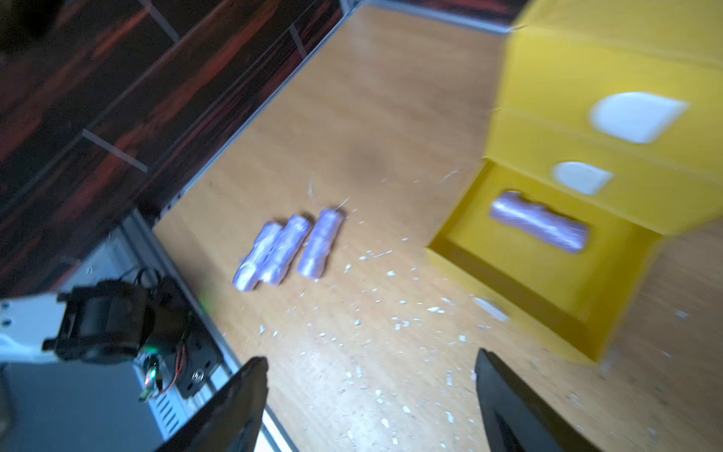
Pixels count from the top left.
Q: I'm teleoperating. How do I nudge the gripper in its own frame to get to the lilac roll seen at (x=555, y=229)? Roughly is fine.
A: Right 0.22 metres / down 0.05 metres / forward 0.20 metres.
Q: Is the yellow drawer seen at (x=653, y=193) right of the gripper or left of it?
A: Right.
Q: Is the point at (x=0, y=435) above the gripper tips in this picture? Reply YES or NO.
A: NO.
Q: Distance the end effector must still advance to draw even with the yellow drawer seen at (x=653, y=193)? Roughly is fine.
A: About 0.14 metres.
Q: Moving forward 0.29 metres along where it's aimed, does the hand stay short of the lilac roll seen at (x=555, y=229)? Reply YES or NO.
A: NO.
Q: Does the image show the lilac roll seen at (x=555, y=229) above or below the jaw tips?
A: Above.
